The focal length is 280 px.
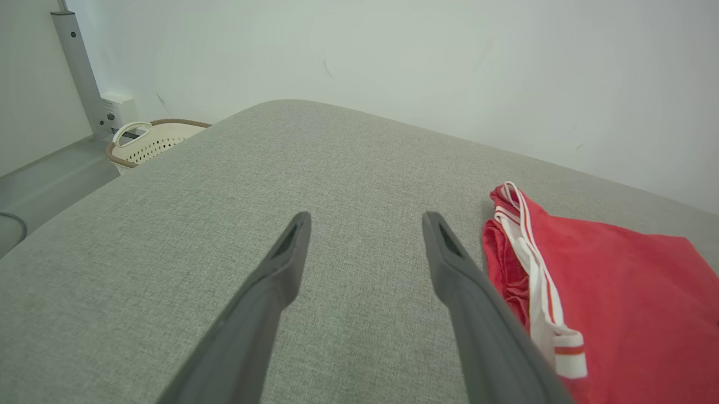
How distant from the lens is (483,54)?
0.521 metres

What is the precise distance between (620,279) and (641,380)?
8.0 cm

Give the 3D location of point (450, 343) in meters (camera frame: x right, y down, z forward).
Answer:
(0.054, 0.085, 0.170)

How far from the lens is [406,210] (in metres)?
0.250

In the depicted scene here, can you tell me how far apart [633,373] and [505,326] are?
0.587 feet

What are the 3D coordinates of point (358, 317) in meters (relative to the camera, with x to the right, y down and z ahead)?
(-0.001, 0.072, 0.176)

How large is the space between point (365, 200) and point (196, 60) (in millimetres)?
643

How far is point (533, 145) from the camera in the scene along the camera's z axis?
0.589 meters

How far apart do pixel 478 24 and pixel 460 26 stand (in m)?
0.033

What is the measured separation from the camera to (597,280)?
20.4cm

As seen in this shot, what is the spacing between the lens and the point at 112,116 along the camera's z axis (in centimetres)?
72.8

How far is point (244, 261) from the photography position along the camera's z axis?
19.3cm

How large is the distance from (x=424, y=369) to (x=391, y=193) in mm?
149

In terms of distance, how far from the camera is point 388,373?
156 millimetres

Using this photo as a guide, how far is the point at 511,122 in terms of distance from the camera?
57.4 cm

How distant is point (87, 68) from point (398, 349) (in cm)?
95.9

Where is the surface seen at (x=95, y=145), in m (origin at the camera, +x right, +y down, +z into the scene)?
(-0.713, -0.152, 0.730)

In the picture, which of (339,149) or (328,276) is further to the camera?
(339,149)

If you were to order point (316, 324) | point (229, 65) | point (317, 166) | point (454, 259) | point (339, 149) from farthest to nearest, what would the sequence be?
point (229, 65), point (339, 149), point (317, 166), point (316, 324), point (454, 259)

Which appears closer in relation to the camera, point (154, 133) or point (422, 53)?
point (422, 53)

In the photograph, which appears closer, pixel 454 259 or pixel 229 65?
pixel 454 259

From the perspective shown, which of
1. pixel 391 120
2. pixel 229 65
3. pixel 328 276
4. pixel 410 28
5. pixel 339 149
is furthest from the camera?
pixel 229 65

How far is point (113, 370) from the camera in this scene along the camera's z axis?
0.142 m
